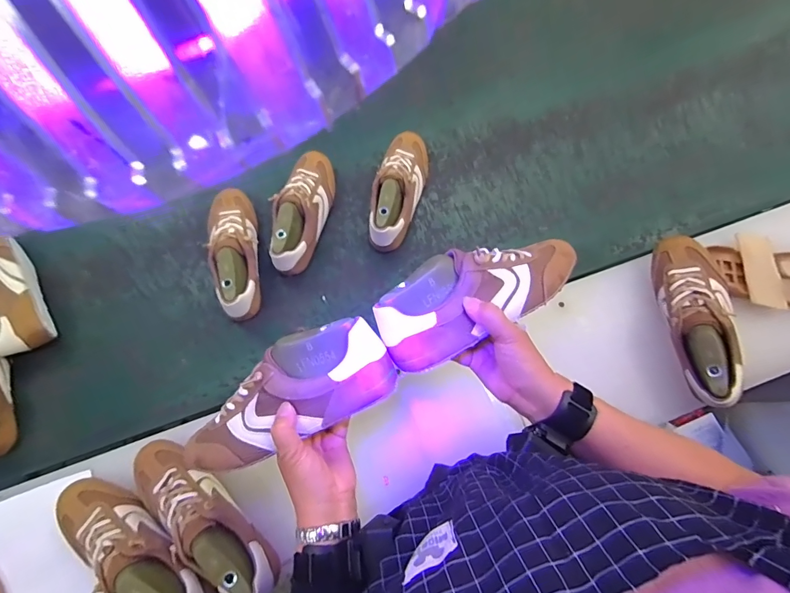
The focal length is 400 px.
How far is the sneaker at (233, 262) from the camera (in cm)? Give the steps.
Edge pixels: (231, 188), (237, 321)
True size across the view ≈ 23.7 cm
Size in pixels = √((237 − 231)² + (321 − 188)²) = 133 px
Distance = focal length × true size / size in pixels = 400 × 23.7 / 133 = 71.3 cm
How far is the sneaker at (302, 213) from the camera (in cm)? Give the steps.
Edge pixels: (321, 152), (276, 269)
True size across the view ≈ 23.4 cm
Size in pixels = √((321 − 276)² + (269 − 152)²) = 125 px
Distance = focal length × true size / size in pixels = 400 × 23.4 / 125 = 74.9 cm
